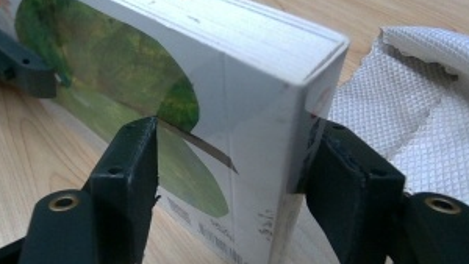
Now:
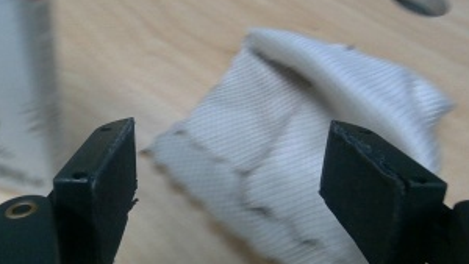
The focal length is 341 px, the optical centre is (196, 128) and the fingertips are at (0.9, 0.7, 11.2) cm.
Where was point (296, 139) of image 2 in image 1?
[439, 130]
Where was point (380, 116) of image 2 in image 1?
out of view
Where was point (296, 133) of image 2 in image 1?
[437, 125]
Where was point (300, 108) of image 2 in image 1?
[441, 102]
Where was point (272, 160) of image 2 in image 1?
[412, 148]
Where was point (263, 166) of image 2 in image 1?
[401, 153]
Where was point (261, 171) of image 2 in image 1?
[399, 158]
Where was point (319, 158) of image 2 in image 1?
out of view
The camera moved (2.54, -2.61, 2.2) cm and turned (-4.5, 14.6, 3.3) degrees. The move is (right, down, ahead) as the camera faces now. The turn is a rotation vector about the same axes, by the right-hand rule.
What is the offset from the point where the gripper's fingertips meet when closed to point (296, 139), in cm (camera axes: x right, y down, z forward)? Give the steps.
In image 1: (439, 130)
Lens distortion: small
Without the rotation = (439, 130) rotated by (4.5, -14.6, -3.3) degrees = (326, 95)
Parallax in y = 95 - 139 = -44 px
Pixels from centre = 95 - 128 = -33 px
Depth = (focal length * move down - pixels from centre * move ahead) / parallax = (341 * (-2.61) - (-33) * 2.2) / (-44) = (-890.01 - (-72.6)) / (-44) = -817.41 / (-44) = 18.6 cm
Right of the camera = (x - centre x) * depth / focal length = (296 - 196) * 18.6 / 341 = 5.5 cm
Down from the camera = (y - centre y) * depth / focal length = (139 - 128) * 18.6 / 341 = 0.6 cm
From the fingertips = (right, down, depth) - fingertips = (5.5, 0.6, 18.6) - (0.9, 0.7, 11.2) = (4.6, -0.1, 7.4) cm
Between the fingers? no
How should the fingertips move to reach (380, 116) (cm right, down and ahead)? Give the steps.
In image 1: out of view, so can't triangulate
Estimated depth: about 14.9 cm
Right of the camera = (x - centre x) * depth / focal length = (380 - 196) * 14.9 / 341 = 8.0 cm
Down from the camera = (y - centre y) * depth / focal length = (116 - 128) * 14.9 / 341 = -0.5 cm
From the fingertips = (right, down, depth) - fingertips = (8.0, -0.5, 14.9) - (0.9, 0.7, 11.2) = (7.1, -1.2, 3.7) cm
Between the fingers? no
